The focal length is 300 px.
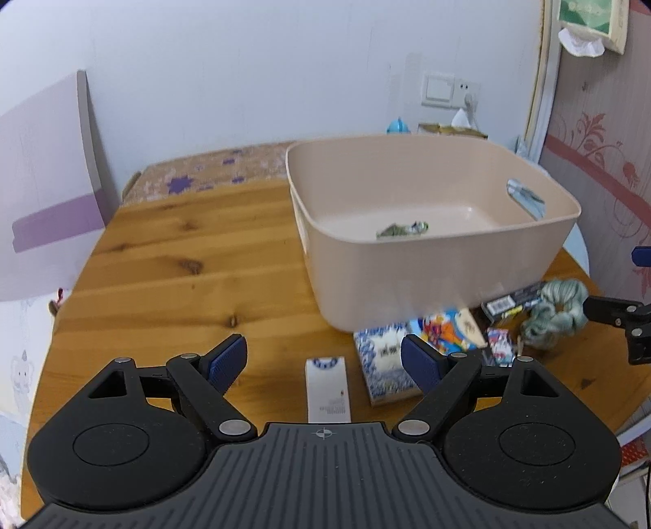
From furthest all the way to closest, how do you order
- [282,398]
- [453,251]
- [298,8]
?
[298,8], [282,398], [453,251]

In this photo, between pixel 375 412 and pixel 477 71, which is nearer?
pixel 375 412

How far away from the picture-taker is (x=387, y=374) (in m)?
0.223

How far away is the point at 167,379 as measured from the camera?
84 mm

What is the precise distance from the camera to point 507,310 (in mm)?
261

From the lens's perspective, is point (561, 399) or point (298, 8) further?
point (298, 8)

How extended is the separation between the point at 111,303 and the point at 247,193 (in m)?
0.279

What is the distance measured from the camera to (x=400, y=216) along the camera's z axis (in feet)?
1.352

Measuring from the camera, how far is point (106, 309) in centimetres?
29.6

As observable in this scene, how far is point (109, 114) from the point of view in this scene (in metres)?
0.509

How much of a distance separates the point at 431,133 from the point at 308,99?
0.280 metres

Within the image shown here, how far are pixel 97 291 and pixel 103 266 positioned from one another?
0.052 metres

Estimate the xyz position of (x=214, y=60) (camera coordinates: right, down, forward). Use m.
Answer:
(-0.231, -0.436, 0.503)

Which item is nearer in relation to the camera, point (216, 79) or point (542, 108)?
point (216, 79)

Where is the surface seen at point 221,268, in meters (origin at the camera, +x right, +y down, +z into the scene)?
(-0.122, 0.002, 0.347)

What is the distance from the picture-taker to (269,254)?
0.364 meters

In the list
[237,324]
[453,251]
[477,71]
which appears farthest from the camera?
[477,71]

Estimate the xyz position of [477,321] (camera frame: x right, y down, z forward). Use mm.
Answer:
(148, 53, 264)

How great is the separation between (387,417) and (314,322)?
115 millimetres

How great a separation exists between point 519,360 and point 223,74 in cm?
68.8

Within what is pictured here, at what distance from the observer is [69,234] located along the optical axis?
551mm

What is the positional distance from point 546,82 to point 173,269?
3.364 feet

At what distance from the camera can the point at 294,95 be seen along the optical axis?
596mm
